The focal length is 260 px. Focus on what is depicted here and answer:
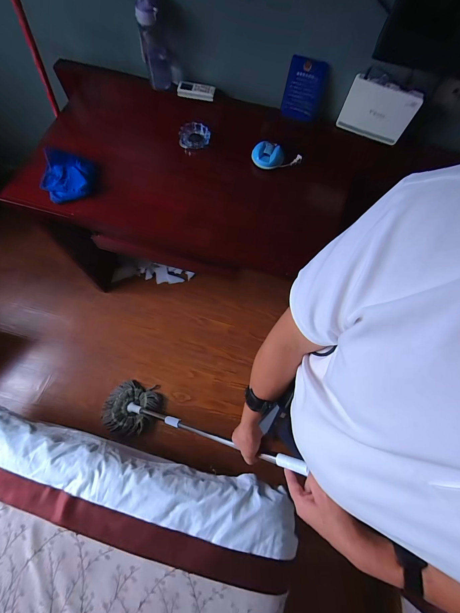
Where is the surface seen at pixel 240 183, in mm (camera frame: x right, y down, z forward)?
(41, -485, 1040)

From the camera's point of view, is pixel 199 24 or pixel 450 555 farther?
pixel 199 24

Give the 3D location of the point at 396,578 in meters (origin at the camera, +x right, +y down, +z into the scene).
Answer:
(0.230, 0.376, 0.366)

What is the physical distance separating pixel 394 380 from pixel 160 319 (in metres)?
1.518

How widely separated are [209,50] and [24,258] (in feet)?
5.842

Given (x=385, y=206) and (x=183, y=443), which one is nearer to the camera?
(x=385, y=206)

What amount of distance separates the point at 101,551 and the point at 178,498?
0.244 metres

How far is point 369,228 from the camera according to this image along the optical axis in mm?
242

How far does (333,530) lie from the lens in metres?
0.411

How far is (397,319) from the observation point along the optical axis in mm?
208

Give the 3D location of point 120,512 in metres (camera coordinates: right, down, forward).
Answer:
(-0.326, 0.610, 0.783)

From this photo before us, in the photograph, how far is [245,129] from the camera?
3.157 feet

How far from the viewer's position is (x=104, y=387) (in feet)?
4.824

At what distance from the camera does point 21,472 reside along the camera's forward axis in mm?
813

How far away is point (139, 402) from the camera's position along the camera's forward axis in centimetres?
135.6

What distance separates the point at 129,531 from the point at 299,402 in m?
0.732

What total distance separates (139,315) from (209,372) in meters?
0.564

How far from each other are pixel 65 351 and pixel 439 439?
1.756 m

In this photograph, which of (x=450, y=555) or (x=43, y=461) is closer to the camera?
(x=450, y=555)

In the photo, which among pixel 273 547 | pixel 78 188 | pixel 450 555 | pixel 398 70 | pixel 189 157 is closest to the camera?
pixel 450 555

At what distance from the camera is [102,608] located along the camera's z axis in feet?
2.358

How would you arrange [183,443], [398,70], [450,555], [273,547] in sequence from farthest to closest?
[183,443] → [273,547] → [398,70] → [450,555]

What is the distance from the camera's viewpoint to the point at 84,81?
40.32 inches
